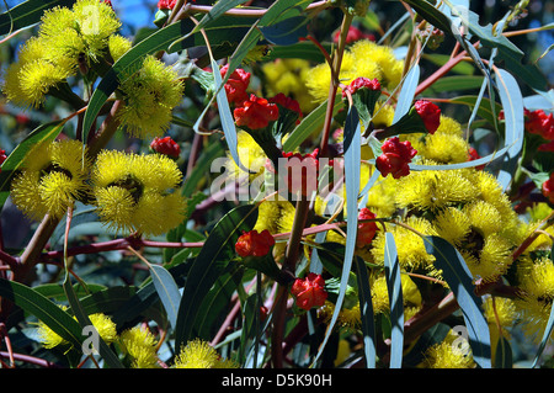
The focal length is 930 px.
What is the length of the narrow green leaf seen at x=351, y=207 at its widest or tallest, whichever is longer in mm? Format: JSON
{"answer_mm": 148}
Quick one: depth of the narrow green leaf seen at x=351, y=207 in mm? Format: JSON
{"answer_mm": 528}
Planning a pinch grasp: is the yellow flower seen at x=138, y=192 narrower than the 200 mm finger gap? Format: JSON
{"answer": true}
